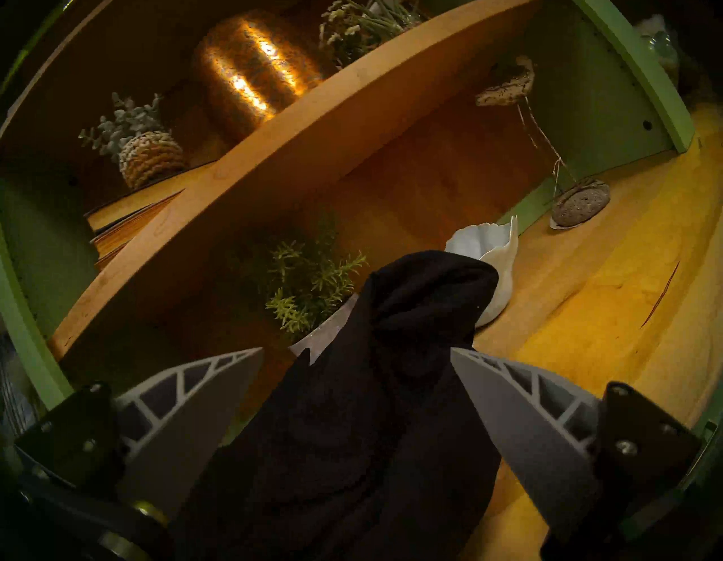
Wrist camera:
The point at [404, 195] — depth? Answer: around 53 cm
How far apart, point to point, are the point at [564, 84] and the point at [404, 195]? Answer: around 37 cm
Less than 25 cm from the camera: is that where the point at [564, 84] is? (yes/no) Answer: no
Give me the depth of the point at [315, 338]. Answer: around 39 cm
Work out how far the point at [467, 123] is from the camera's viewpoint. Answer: around 53 cm
